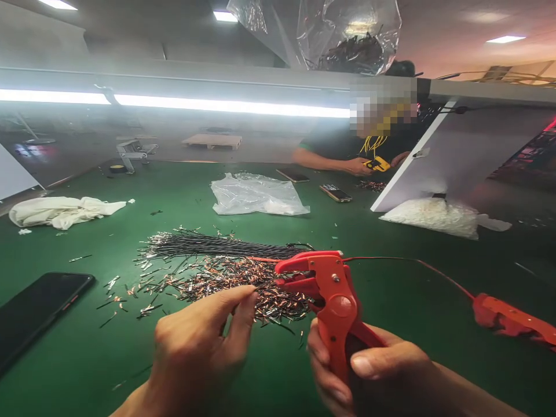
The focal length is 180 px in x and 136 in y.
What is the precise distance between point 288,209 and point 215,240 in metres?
0.215

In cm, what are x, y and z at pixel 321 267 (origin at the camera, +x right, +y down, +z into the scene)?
(4.1, 7.5, 18.2)

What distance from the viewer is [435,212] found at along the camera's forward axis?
0.477 metres

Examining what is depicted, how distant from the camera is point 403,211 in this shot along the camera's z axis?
508 millimetres

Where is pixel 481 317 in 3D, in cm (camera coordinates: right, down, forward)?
(28.8, 20.8, 29.3)

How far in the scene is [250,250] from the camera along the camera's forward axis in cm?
34.9

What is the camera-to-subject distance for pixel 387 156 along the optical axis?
0.724 meters

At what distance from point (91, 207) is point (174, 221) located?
190 millimetres

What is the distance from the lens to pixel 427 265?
39.3cm

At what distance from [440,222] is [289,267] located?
18.74 inches

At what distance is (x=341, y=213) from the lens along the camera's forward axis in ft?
1.780

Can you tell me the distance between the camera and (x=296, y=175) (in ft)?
2.585

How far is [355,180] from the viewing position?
0.787 meters

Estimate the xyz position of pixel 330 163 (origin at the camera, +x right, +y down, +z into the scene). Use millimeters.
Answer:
(217, -251, 787)

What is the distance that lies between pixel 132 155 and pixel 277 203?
0.580m

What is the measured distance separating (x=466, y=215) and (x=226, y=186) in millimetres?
599

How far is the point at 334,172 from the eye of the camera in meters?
0.864
